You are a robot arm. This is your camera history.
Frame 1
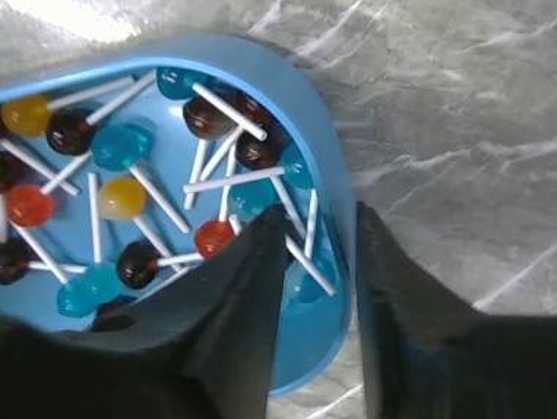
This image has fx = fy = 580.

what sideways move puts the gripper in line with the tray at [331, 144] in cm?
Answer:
0.3 cm to the right
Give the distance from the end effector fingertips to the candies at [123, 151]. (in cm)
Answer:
approx. 6.8 cm
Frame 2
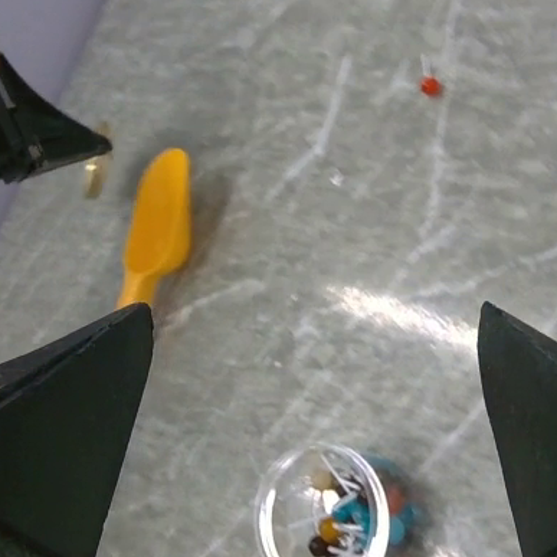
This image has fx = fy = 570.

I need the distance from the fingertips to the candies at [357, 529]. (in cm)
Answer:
approx. 25.0 cm
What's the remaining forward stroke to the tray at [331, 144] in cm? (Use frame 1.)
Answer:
approx. 2.7 cm
